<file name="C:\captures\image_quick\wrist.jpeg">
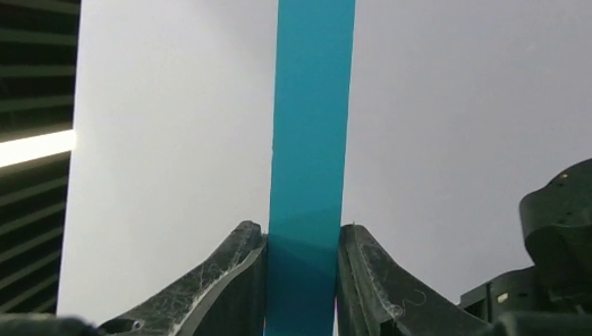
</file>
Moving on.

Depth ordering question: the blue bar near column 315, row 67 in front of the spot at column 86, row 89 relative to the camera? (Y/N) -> Y
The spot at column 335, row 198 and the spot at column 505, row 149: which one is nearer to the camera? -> the spot at column 335, row 198
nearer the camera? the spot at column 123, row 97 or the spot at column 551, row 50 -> the spot at column 551, row 50
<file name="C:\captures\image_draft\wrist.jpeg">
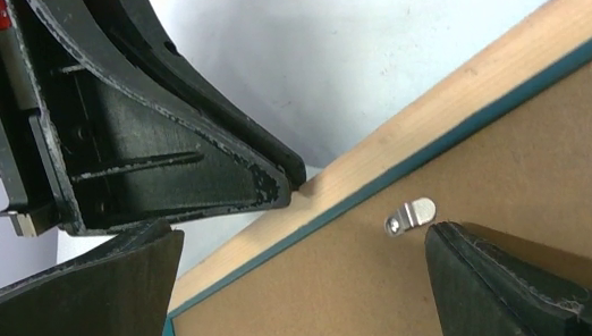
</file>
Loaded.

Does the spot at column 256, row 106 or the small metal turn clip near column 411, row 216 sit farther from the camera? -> the spot at column 256, row 106
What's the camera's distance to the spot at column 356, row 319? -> 18.3 cm
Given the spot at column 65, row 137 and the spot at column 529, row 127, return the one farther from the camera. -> the spot at column 65, row 137
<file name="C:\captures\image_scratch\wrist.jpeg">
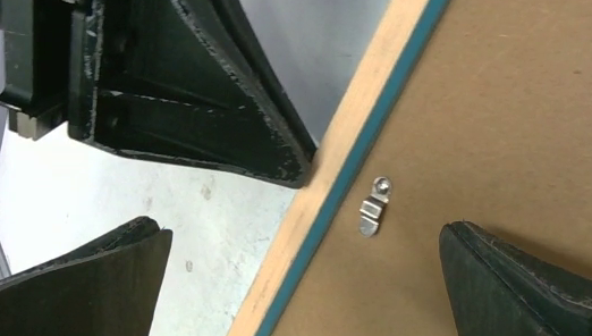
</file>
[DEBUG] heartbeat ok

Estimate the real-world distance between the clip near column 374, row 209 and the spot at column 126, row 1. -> 11.0 cm
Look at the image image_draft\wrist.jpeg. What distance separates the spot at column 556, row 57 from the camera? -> 12.8 cm
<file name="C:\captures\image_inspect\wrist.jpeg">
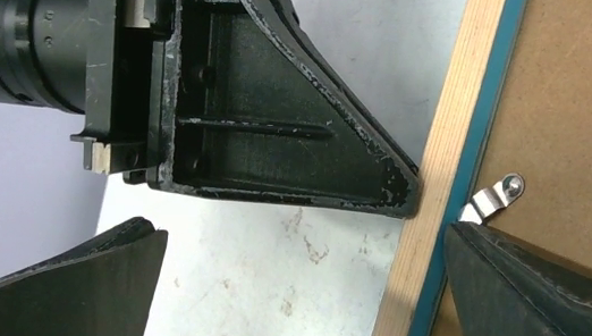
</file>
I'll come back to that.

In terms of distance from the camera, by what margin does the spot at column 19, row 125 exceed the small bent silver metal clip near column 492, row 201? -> 37.0 cm
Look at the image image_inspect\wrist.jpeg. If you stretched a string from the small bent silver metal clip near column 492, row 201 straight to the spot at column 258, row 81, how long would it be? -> 8.0 cm
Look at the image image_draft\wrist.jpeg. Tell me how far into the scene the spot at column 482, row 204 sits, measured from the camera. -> 14.3 cm
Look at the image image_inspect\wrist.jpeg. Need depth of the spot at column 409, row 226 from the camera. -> 15.4 cm
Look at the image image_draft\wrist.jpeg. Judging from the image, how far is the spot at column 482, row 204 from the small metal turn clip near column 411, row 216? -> 2.7 cm
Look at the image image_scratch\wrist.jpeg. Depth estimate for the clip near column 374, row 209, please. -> 18.1 cm
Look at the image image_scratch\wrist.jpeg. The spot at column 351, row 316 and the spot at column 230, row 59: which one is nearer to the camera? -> the spot at column 230, row 59
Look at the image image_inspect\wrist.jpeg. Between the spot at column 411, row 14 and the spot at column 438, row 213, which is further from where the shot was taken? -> the spot at column 411, row 14
